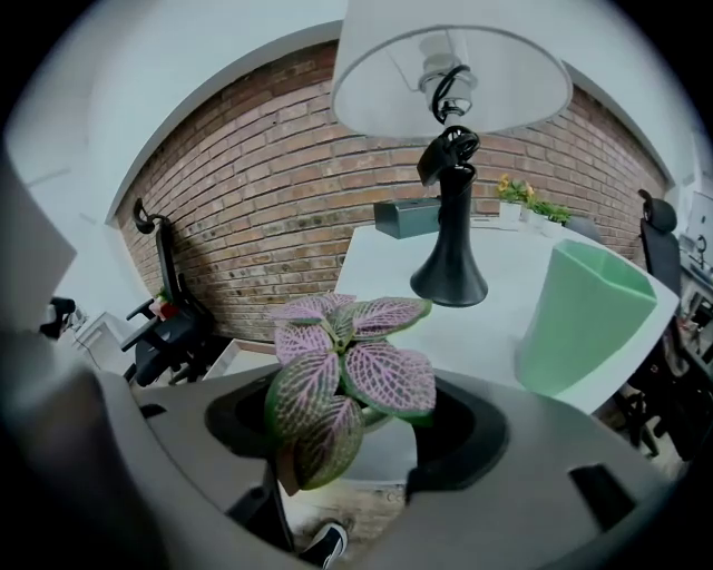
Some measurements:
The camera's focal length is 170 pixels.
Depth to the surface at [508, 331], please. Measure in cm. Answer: 12.5 cm
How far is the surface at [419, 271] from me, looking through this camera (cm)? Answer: 21.7 cm
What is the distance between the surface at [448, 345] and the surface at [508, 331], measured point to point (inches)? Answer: 2.6 in
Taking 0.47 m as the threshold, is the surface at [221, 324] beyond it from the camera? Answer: yep
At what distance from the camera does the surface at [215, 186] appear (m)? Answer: 0.574 m
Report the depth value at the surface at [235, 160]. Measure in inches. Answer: 20.4 in
